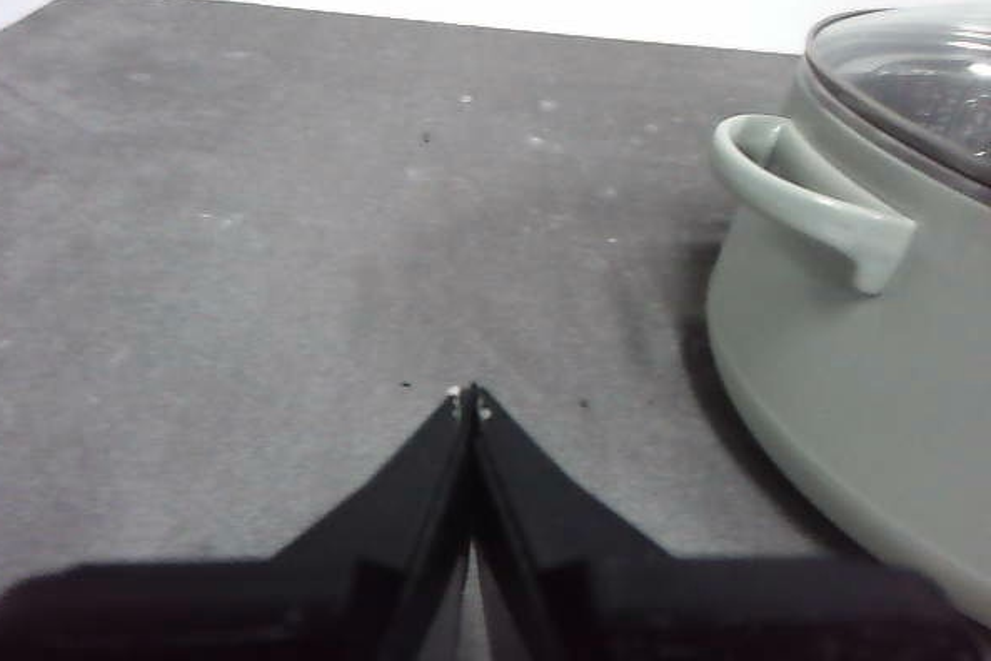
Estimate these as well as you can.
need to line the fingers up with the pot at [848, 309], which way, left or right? right
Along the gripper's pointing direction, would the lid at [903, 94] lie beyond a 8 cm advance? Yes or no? yes
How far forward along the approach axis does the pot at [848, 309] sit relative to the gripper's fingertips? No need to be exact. 0.09 m
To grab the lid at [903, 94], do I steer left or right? right
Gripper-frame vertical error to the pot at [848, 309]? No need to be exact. down 0.02 m
